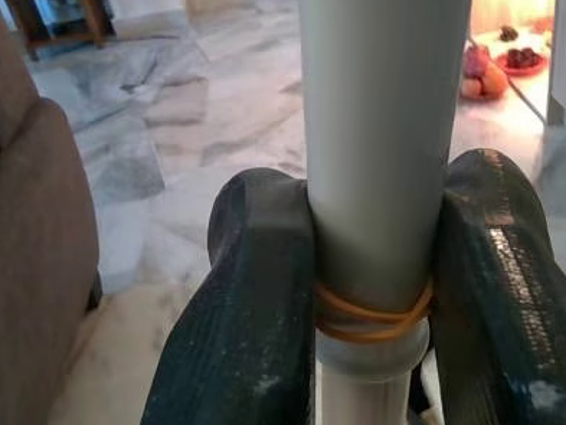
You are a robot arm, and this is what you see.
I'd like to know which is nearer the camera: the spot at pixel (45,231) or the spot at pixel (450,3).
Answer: the spot at pixel (450,3)
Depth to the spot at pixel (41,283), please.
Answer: roughly 0.963 m
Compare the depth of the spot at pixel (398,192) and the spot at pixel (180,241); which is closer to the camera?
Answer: the spot at pixel (398,192)
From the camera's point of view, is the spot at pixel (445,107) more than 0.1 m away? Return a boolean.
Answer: false
